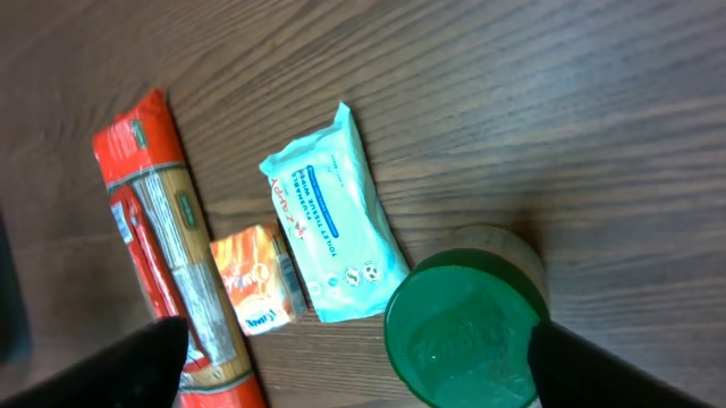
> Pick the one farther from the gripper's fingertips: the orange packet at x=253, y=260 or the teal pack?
The orange packet
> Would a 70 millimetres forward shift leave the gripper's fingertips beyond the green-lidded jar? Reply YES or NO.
YES
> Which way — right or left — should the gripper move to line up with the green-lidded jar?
Right
